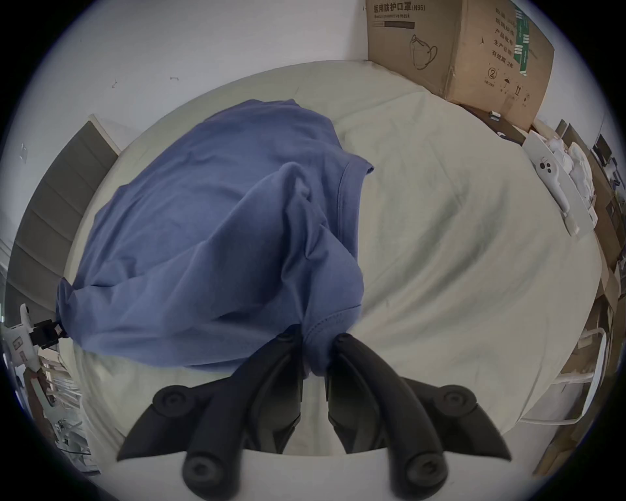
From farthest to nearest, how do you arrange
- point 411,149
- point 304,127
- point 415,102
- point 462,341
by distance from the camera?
point 415,102 > point 304,127 > point 411,149 > point 462,341

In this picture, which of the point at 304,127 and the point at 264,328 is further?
the point at 304,127

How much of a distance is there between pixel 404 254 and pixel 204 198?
0.22 metres

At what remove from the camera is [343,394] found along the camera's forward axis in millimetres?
68

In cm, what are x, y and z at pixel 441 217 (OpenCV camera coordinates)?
(12.3, -3.2, 14.8)

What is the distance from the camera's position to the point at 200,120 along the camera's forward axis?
343mm

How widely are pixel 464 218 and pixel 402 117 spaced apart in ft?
0.66

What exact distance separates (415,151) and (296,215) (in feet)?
0.59

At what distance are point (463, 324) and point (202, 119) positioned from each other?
0.61 meters

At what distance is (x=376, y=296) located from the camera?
0.13m

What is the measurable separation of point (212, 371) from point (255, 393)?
11.2cm

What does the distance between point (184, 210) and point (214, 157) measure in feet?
0.29

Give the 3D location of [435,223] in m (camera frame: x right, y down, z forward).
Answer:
(0.113, -0.025, 0.146)

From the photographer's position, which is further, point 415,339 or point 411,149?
point 411,149

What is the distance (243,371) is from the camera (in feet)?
0.20

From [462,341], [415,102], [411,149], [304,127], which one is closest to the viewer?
[462,341]

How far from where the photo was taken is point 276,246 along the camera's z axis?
0.458 ft

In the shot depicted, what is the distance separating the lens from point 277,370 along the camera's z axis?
6.4 centimetres

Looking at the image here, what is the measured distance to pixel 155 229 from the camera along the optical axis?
188 mm

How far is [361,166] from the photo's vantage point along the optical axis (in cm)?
16.3

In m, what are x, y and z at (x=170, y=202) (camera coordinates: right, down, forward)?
(-0.197, -0.066, 0.201)

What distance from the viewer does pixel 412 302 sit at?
122 millimetres

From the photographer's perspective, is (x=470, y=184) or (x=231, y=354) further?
(x=470, y=184)
